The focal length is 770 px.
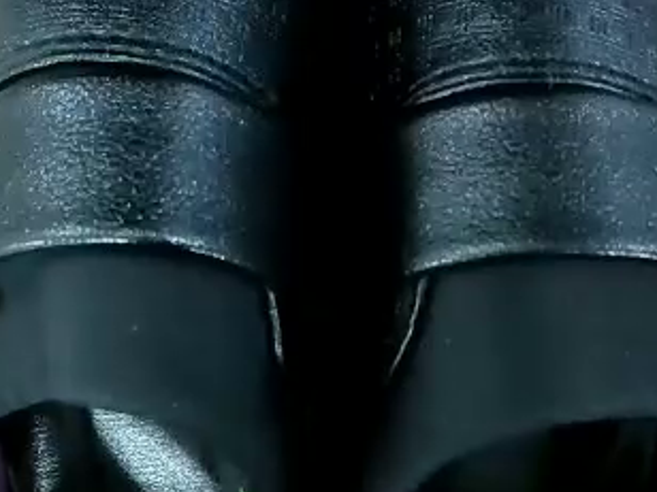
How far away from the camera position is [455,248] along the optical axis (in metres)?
0.09

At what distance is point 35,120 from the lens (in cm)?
8.6

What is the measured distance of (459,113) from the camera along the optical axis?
0.09 metres

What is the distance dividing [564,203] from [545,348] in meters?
0.02

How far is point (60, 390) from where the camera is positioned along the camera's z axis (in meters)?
0.08

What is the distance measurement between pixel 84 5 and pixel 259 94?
25mm

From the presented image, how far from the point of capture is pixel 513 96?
0.09 m

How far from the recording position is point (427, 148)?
0.306ft

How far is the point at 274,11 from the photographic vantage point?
0.10 m

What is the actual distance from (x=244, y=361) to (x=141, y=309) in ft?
0.04

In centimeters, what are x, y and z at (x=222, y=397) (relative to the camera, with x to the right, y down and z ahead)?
(-1.1, 1.6, 8.2)

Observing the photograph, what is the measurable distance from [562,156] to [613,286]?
0.02m

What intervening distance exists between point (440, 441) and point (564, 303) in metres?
0.02

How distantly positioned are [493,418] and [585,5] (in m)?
0.05

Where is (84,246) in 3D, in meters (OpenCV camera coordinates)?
(-0.027, 0.000, 0.081)

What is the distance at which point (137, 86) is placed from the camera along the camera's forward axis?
88mm

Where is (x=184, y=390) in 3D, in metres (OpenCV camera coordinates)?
(-0.015, 0.015, 0.080)

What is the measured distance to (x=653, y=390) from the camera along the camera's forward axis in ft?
0.26
